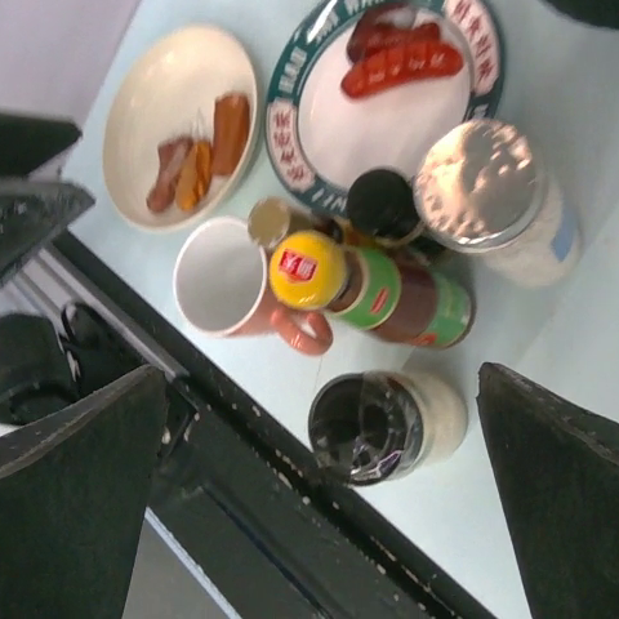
[request] To centre the silver-lidded jar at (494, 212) in the photo, should the silver-lidded jar be slid right or left, as seen from the camera?
[reply] left
[request] Pushing the silver-lidded jar rightward: does that bring it nearer the image centre?
[reply] no
[request] Would the camera flash's light be weaker by the time it reached the mug than at the silver-lidded jar?
[reply] yes
[request] Suppose someone nudged the mug farther from the gripper. In the camera's view, would it shift left or right?
[reply] left
[request] Moving at the same steady speed straight from the camera, which could the gripper reach last, the mug or the silver-lidded jar?
[reply] the mug
